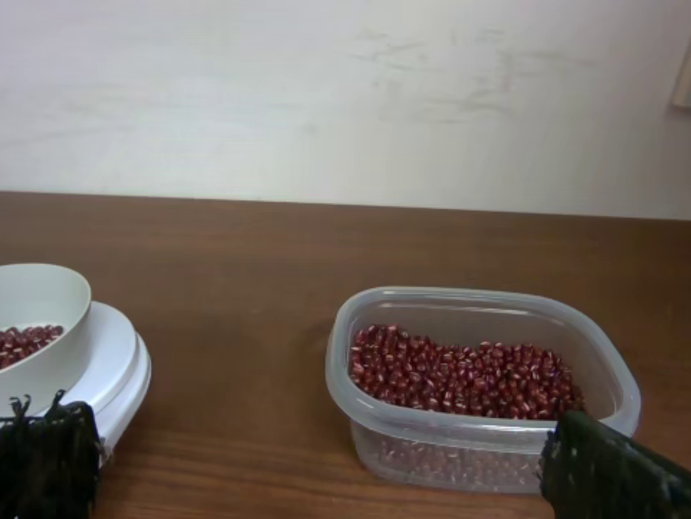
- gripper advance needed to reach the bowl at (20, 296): 20.5 centimetres
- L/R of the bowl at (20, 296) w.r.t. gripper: Left
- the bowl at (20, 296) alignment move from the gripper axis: 21.2 centimetres to the left; 8.4 centimetres down
